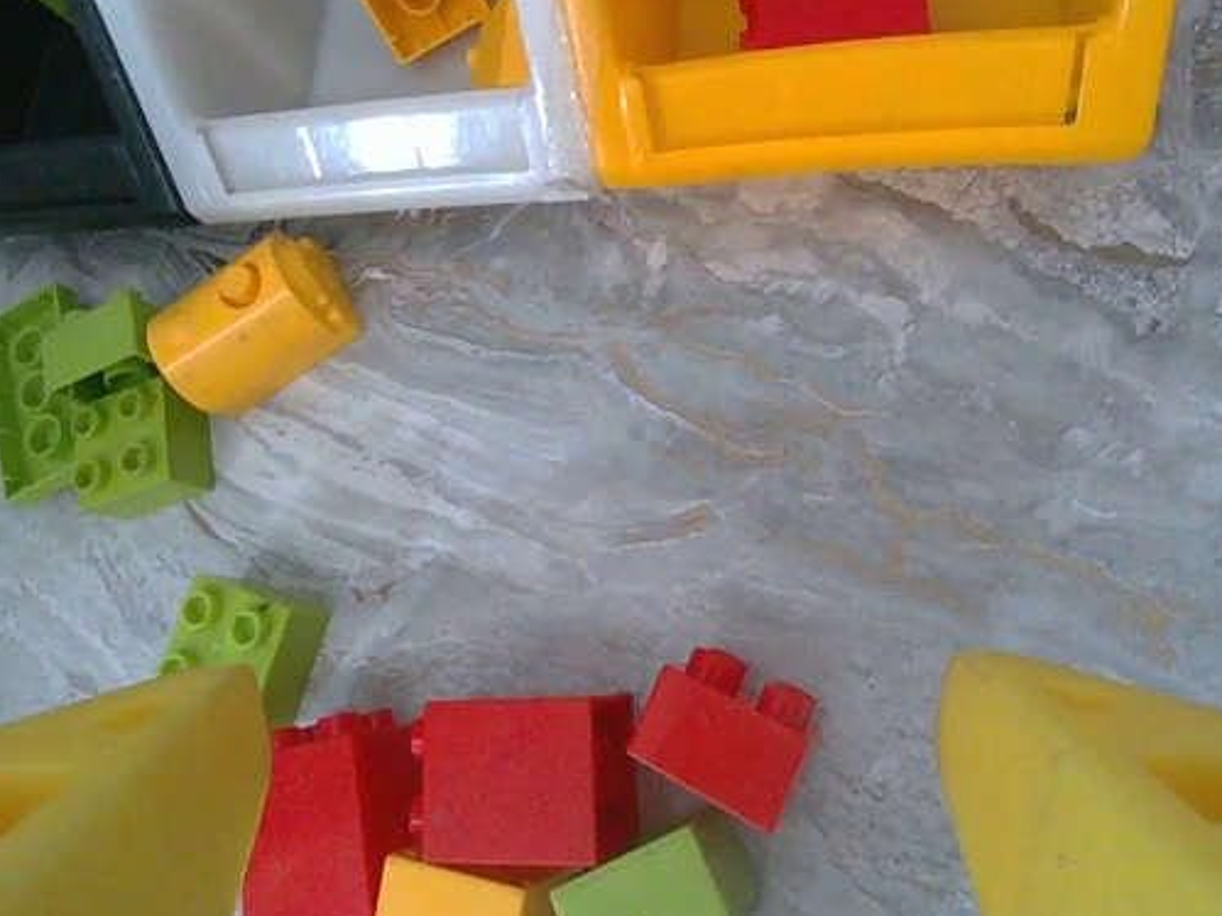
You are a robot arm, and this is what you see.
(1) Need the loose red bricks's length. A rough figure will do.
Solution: About 0.05 meters
